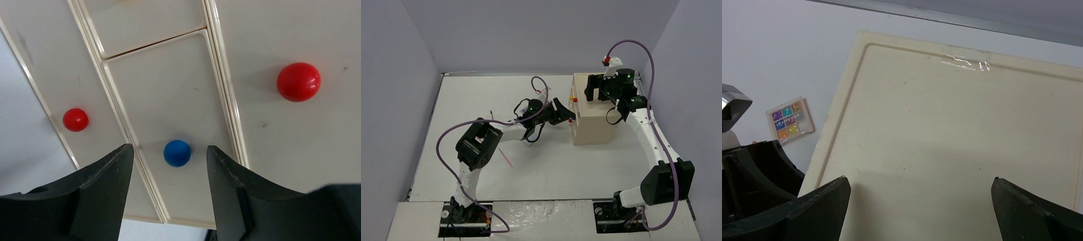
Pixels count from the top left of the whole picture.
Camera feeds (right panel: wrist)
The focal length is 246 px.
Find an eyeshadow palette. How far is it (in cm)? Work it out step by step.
Position in the image: (790, 119)
Endpoints: (770, 130), (810, 112)
Span in the image = sqrt((810 - 770)^2 + (130 - 112)^2) = 44 px
Physical span ≈ 7.7 cm
Depth = focal length * physical span / span in the image = 246 * 7.7 / 44 = 43.1 cm
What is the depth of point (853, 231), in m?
0.15
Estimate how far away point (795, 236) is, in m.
0.09
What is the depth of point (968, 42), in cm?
44.6
